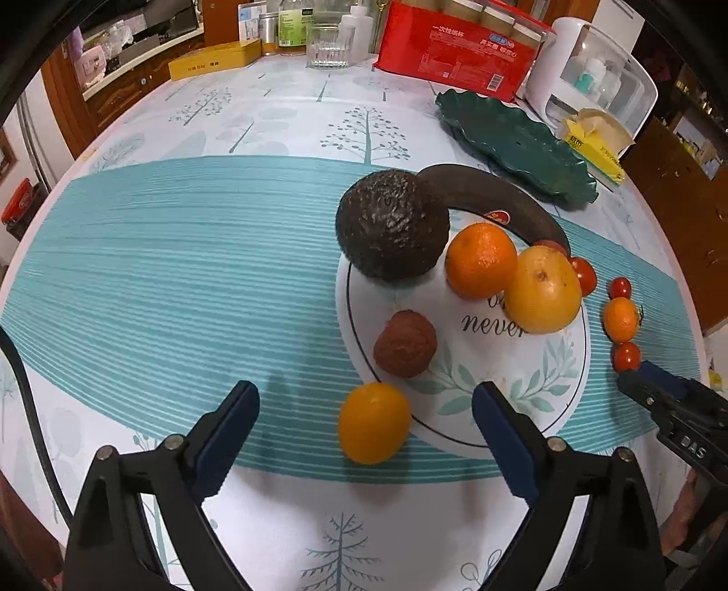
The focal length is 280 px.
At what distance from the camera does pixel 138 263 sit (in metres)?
0.150

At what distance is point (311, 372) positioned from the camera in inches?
5.46

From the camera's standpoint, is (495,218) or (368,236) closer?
(368,236)

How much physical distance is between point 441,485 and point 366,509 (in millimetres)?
41

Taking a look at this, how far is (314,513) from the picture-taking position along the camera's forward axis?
4.21 inches

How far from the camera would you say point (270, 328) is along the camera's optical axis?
0.146 m

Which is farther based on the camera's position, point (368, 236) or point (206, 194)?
point (206, 194)

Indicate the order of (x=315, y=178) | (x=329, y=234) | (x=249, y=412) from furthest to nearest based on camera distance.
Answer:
1. (x=315, y=178)
2. (x=329, y=234)
3. (x=249, y=412)

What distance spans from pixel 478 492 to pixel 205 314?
0.601 ft

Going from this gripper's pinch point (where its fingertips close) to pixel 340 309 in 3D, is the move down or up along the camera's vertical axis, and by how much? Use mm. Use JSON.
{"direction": "up", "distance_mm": 34}

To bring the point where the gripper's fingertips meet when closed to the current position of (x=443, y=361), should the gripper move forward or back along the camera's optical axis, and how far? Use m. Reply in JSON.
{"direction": "forward", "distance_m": 0.020}

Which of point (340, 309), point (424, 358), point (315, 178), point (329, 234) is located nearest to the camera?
point (424, 358)

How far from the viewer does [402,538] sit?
4.13 inches

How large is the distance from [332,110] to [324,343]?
0.892 feet

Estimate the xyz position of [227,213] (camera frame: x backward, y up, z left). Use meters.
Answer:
(-0.177, 0.068, 0.097)

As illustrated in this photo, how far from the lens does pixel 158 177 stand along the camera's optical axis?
19.0cm

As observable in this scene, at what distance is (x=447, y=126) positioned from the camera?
279 mm

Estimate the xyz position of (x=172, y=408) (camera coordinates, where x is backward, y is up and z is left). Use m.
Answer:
(-0.117, -0.054, 0.102)

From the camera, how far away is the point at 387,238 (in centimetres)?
12.4

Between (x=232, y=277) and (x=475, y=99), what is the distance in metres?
0.411

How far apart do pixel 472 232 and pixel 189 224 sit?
0.623 ft

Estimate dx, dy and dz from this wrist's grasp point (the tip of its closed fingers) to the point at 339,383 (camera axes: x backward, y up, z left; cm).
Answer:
(-0.8, -0.3, 1.1)

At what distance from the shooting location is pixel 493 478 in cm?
12.3

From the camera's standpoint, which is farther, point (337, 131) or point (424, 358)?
point (337, 131)

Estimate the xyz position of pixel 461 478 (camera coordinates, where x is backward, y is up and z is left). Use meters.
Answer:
(-0.122, -0.091, -0.053)

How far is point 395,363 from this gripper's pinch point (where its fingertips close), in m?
0.019
